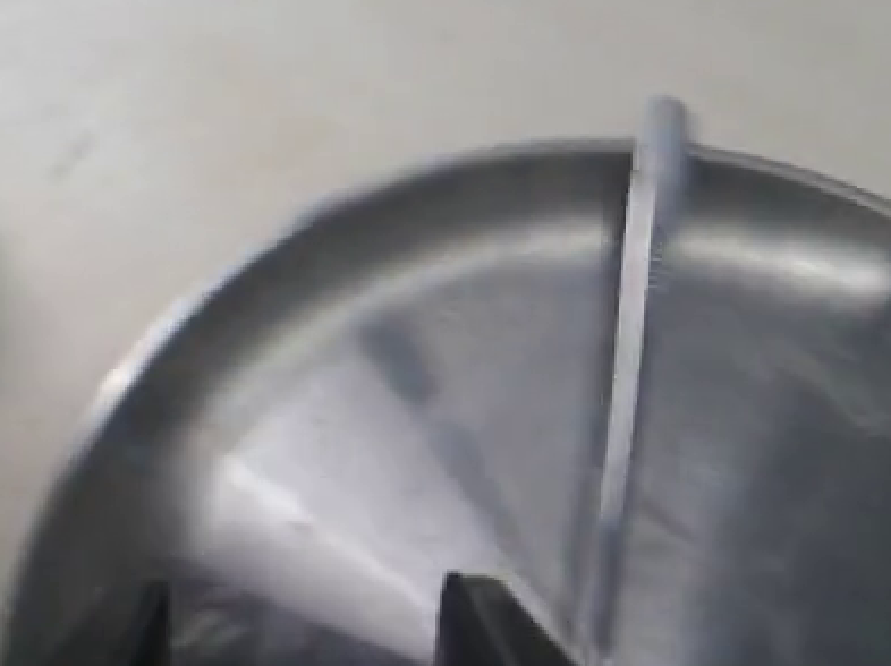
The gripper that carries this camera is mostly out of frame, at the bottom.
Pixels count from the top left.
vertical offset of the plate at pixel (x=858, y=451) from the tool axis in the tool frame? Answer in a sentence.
Go 2.9 centimeters down.

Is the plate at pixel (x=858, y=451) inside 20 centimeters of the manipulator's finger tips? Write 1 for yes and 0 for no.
1

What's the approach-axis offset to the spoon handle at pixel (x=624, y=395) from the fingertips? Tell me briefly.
Still 12.0 centimeters.

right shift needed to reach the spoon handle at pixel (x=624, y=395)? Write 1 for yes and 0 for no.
1

